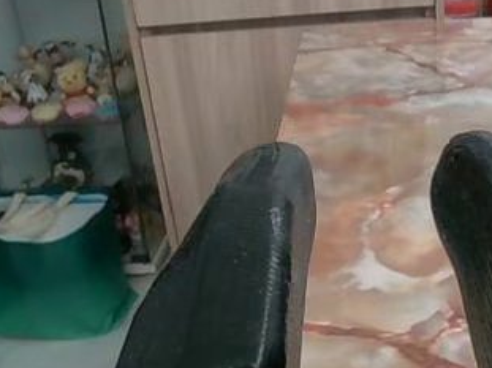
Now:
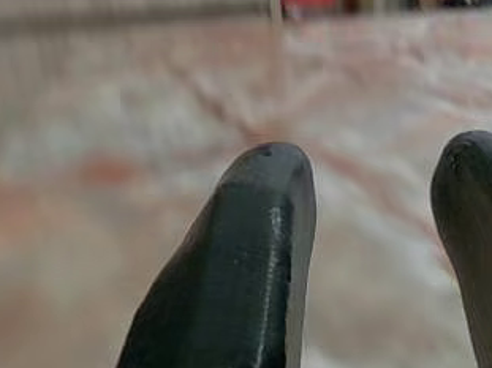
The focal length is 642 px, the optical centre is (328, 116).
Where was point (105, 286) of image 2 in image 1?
[408, 147]
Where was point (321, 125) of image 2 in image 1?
out of view
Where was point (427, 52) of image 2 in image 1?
out of view
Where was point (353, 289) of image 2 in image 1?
out of view
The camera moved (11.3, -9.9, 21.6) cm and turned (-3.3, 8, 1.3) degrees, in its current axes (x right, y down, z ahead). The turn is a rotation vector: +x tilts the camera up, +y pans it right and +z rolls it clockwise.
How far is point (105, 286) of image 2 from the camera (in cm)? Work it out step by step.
Same point in image 1: (408, 147)
Lens distortion: small
Without the rotation = (408, 147) rotated by (3.3, -8, -1.3) degrees = (318, 109)
Disparity in x = 318 - 105 = 213 px
Pixels from centre = 318 - 328 = -10 px
Depth = (focal length × move right - pixels from centre × move ahead) / disparity = (642 × 11.3 - (-10) × 21.6) / 213 = (7254.6 - (-216)) / 213 = 7470.6 / 213 = 35.1 cm
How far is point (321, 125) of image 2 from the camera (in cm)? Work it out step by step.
Same point in image 1: out of view, so can't triangulate
Depth ≈ 52.5 cm
